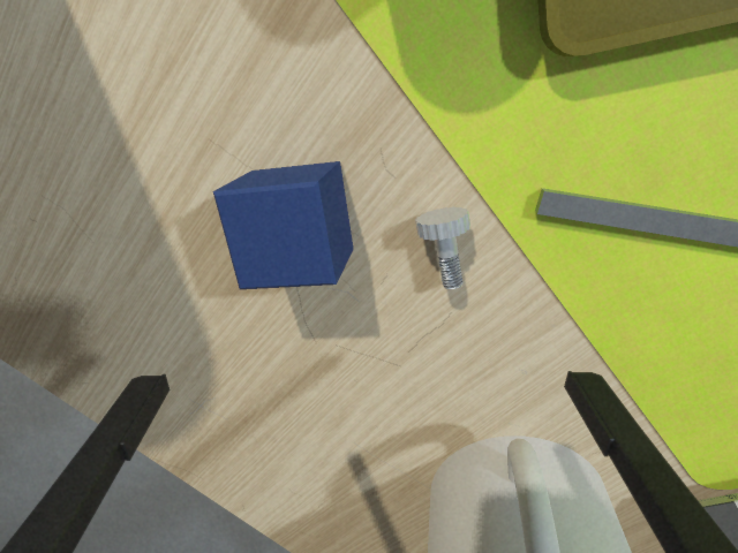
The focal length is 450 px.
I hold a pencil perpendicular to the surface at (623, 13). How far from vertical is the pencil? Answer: 0 deg
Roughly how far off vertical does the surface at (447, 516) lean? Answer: 1 deg
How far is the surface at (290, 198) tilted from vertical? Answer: 90 deg
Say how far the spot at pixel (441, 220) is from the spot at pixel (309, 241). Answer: 2 inches
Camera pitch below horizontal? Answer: 64 deg
